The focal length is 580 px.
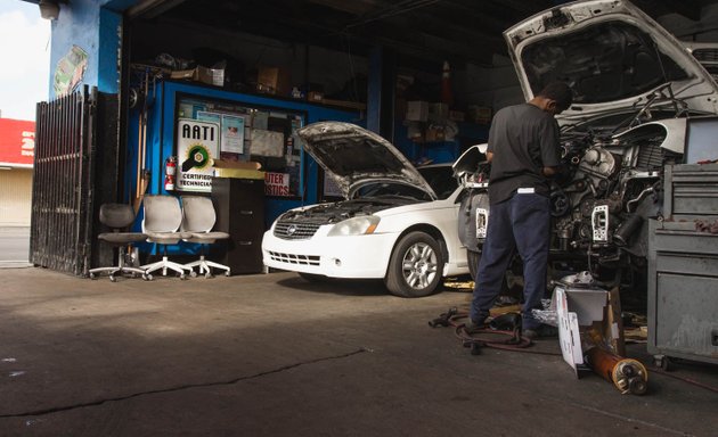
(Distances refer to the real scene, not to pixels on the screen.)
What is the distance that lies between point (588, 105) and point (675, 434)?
3907mm

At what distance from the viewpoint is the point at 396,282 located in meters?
6.38

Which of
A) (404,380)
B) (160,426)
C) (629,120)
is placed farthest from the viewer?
(629,120)

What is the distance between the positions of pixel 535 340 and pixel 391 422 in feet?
7.00

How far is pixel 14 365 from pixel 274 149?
6556mm

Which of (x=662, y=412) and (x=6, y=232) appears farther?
(x=6, y=232)

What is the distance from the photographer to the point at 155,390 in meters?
2.97

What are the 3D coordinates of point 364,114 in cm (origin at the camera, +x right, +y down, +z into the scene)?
(10, -194, 1073)

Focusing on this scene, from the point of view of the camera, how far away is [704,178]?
10.7ft

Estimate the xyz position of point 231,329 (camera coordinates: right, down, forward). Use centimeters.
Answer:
(-100, 88, 455)

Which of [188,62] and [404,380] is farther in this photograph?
[188,62]

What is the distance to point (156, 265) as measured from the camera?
7738mm

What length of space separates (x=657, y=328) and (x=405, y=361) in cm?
152

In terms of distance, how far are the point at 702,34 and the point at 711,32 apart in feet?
0.48

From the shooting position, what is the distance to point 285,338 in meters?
4.25

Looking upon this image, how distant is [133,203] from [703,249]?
7336 millimetres

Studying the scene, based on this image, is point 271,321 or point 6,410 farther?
point 271,321

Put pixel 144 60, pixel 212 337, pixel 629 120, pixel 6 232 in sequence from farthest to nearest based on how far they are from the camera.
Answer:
pixel 6 232, pixel 144 60, pixel 629 120, pixel 212 337

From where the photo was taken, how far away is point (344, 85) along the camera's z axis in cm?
1102

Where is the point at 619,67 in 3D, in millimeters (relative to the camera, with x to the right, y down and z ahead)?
(2362, -1370, 5234)

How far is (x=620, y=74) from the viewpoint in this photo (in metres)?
5.30

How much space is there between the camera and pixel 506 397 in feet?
9.84

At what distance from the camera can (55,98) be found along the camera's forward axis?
8.98 m
